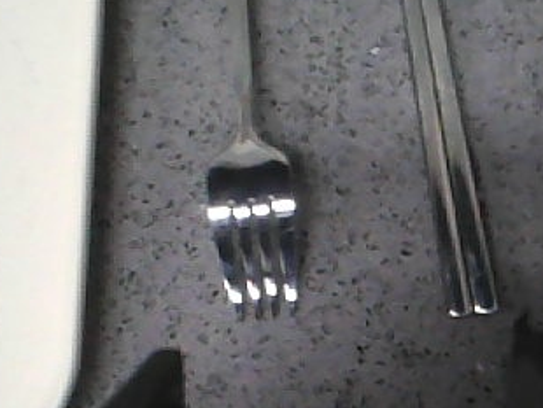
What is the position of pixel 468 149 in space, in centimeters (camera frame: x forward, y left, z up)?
(24.8, -5.7, 1.6)

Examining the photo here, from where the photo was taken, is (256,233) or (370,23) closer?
(256,233)

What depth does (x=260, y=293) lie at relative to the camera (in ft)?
0.799

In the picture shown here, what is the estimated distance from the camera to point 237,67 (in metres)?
0.259

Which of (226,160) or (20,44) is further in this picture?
(20,44)

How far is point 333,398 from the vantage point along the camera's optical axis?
238 mm

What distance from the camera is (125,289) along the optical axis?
25.3 cm

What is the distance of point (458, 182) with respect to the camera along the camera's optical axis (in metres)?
0.245

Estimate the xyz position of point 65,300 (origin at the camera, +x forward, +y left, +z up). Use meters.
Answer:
(0.244, 0.056, -0.026)

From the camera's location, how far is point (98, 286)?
0.255 metres

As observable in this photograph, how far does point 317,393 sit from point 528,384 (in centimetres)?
14.4

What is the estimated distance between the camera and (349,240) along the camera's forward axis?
247mm

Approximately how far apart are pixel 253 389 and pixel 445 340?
55mm

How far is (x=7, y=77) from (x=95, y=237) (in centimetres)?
5.7

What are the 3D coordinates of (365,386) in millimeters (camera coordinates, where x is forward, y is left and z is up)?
(238, -26, -50)

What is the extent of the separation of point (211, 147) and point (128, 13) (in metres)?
0.052

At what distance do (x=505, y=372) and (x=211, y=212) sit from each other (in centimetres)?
9.1

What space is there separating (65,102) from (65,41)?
20 millimetres

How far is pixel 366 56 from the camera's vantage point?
10.17 inches

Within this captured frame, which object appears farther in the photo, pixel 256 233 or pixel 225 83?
pixel 225 83

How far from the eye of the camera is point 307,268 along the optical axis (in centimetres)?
24.7
